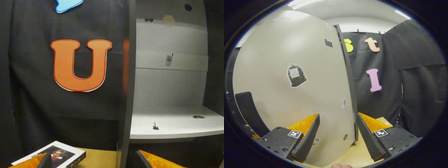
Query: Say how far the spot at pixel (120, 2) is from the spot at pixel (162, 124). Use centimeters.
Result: approx. 68.7 cm
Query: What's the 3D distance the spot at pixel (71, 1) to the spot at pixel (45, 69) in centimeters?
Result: approx. 43.2 cm
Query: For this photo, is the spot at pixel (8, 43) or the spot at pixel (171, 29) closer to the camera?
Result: the spot at pixel (171, 29)
